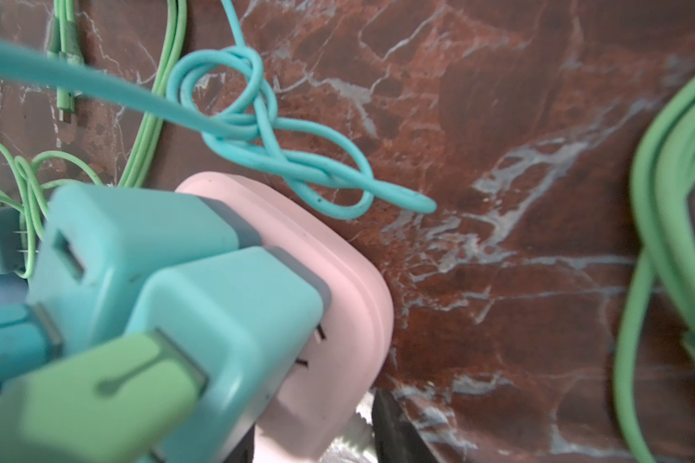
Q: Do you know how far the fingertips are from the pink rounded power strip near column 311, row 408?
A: 0.009 m
